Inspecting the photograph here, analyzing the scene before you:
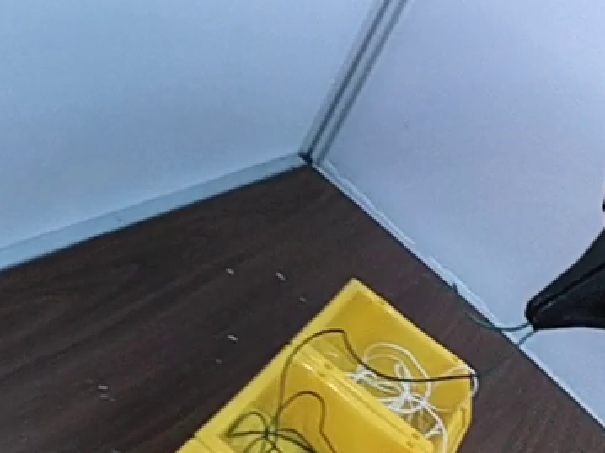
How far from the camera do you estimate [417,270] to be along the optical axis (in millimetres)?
728

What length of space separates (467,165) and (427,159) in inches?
2.33

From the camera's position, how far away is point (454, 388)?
0.50m

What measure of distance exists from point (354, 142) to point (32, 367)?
0.56 m

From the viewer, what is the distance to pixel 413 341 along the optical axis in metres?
0.51

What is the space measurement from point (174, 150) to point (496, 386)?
45.6 cm

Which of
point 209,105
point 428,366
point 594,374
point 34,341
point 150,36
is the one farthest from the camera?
point 594,374

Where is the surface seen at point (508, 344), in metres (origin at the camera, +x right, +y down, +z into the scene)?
(0.269, 0.153, 0.697)

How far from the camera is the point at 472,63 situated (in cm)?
69.1

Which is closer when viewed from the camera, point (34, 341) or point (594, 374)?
point (34, 341)

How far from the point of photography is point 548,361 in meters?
0.73

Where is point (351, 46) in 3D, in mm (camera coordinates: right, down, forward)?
(69, -244, 744)

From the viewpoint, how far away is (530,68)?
2.135 feet

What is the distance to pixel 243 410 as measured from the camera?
37.3 centimetres

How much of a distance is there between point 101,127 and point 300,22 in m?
0.27

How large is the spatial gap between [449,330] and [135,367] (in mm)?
382

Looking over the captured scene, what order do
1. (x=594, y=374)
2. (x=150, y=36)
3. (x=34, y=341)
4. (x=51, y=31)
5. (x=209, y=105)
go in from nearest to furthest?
(x=51, y=31), (x=34, y=341), (x=150, y=36), (x=209, y=105), (x=594, y=374)

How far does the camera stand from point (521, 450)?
0.56 m

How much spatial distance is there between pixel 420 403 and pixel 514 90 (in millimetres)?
406

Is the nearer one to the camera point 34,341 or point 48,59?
point 48,59

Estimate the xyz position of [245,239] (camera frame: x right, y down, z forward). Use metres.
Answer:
(-0.064, 0.015, 0.630)

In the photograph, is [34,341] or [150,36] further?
[150,36]

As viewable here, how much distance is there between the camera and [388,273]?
69.7 cm
